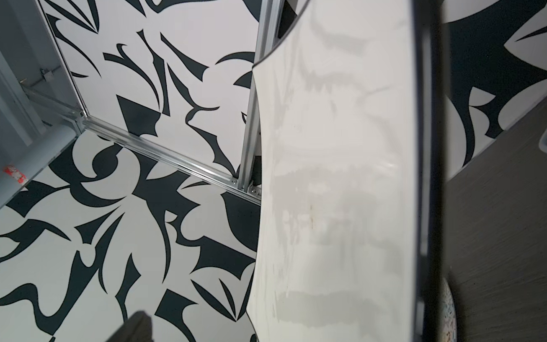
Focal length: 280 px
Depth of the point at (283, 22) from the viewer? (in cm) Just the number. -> 47.1
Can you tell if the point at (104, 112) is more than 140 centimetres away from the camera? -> No
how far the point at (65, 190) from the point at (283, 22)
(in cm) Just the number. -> 68.9
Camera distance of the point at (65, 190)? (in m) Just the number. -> 0.733
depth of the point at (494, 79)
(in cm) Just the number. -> 43.1
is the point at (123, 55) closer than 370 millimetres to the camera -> No
